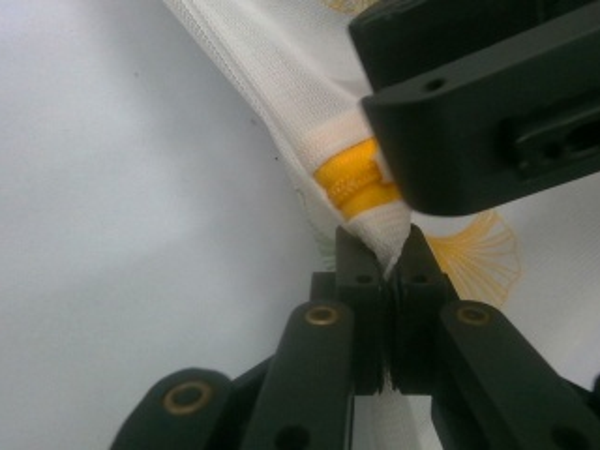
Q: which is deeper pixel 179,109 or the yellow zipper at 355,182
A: Pixel 179,109
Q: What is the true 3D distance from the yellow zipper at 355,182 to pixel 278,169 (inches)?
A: About 2in
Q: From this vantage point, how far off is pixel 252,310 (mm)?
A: About 117mm
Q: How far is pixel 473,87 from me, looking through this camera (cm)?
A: About 6cm
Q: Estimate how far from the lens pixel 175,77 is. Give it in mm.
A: About 133mm
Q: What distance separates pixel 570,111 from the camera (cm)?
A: About 6cm
